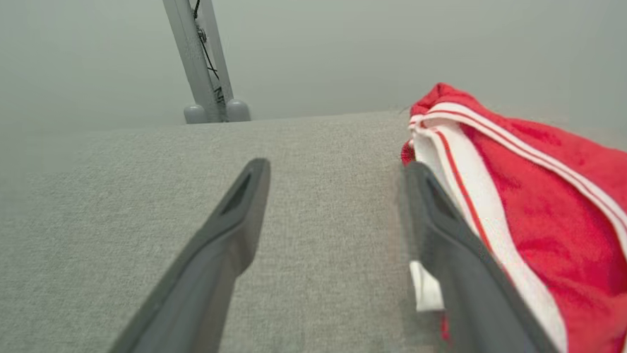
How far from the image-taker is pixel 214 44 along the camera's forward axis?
1.911 ft

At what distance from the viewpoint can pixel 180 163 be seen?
0.30m

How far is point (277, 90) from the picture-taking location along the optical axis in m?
0.63

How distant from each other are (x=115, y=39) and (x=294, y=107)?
1.024ft

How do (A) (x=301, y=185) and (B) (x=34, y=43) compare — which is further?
(B) (x=34, y=43)

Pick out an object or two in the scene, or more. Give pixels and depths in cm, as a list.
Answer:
- jersey (598,254): 13.6 cm

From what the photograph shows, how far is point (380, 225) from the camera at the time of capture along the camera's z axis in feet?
0.74

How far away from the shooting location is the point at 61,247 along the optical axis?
23.0 cm

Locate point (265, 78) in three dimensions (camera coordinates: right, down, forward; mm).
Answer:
(-85, -175, 620)

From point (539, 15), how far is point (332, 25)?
353 millimetres

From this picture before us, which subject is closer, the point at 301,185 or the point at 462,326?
the point at 462,326

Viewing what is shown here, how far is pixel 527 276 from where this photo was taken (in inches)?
5.31

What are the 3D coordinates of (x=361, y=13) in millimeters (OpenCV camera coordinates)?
(78, -267, 547)

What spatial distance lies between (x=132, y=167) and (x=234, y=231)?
0.826 ft

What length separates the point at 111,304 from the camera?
7.68 inches

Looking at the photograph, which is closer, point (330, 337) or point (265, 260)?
point (330, 337)

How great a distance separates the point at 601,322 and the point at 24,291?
28.1 centimetres

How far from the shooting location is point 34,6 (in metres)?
0.54
